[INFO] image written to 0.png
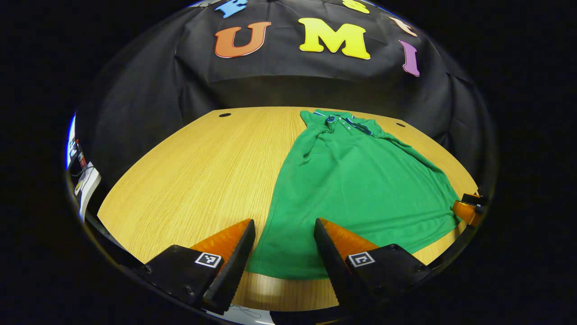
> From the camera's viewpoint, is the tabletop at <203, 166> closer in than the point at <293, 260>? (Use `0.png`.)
no
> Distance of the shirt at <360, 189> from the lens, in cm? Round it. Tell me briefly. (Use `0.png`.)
It's about 19 cm away.
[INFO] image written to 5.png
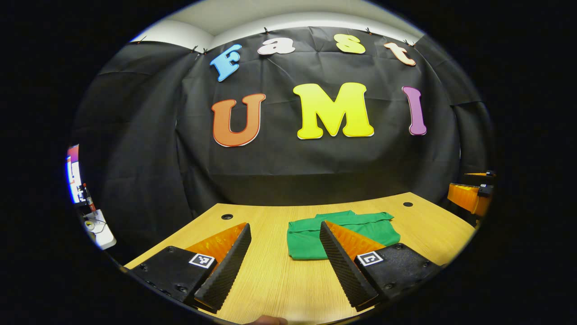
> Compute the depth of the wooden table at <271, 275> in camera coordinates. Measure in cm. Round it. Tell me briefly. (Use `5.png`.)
The depth is 24 cm.
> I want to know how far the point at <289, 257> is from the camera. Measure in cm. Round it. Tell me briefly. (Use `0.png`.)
The camera is 12 cm from the point at <289, 257>.
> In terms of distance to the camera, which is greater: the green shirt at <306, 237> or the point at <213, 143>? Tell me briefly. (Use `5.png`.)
The point at <213, 143> is further.
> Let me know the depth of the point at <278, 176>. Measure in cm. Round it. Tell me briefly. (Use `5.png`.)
About 61 cm from the camera.
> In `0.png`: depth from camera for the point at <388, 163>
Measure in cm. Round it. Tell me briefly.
The camera is 24 cm from the point at <388, 163>.
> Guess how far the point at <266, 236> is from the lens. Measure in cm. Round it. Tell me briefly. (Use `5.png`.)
Around 41 cm.
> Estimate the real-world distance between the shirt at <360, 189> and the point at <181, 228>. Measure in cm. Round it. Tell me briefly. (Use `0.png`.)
Close to 26 cm.
